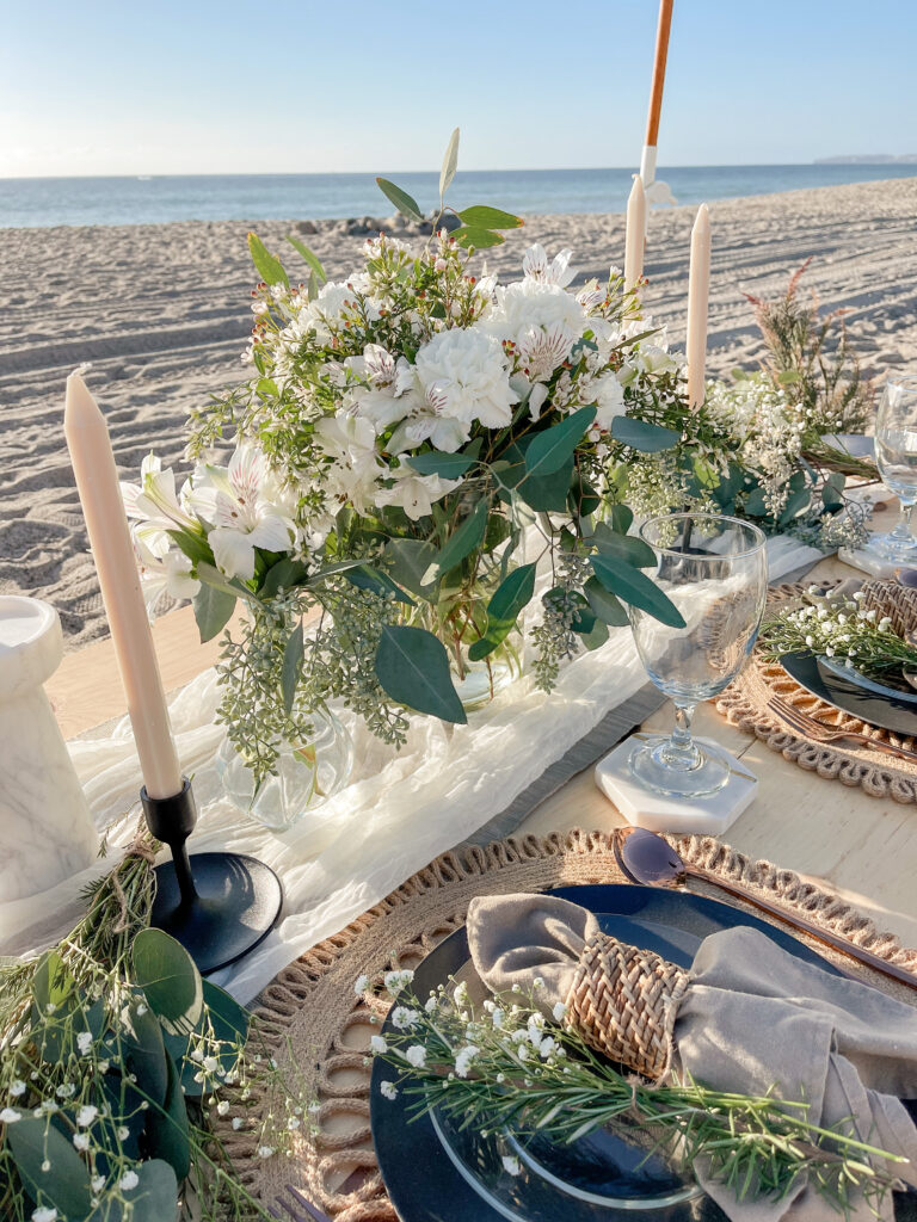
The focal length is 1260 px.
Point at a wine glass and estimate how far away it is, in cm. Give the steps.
Pixel: (706, 639)
Opposite edges: (674, 795), (715, 513)
Span in the image = √((715 − 674)² + (795 − 513)²) = 285 px
Physical span ≈ 15.5 cm
Distance from the camera = focal length × physical span / span in the image = 1260 × 15.5 / 285 = 68.5 cm
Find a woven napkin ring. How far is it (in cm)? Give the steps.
Pixel: (626, 1004)
Opposite edges: (596, 933), (659, 1077)
Span in the image = √((659 − 596)² + (1077 − 933)²) = 157 px
Physical span ≈ 6.5 cm
Distance from the camera = focal length × physical span / span in the image = 1260 × 6.5 / 157 = 52.2 cm
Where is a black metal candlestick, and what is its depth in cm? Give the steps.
Pixel: (209, 889)
Opposite edges: (146, 787), (246, 954)
Span in the image = √((246 − 146)² + (954 − 787)²) = 195 px
Physical span ≈ 10.1 cm
Distance from the camera = focal length × physical span / span in the image = 1260 × 10.1 / 195 = 65.3 cm
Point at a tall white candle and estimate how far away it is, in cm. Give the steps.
Pixel: (118, 590)
Opposite edges: (74, 372), (166, 795)
Span in the image = √((166 − 74)² + (795 − 372)²) = 433 px
Physical span ≈ 19.1 cm
Distance from the camera = focal length × physical span / span in the image = 1260 × 19.1 / 433 = 55.6 cm
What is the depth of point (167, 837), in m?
0.61
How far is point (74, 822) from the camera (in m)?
0.67
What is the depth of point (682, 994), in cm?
51.9
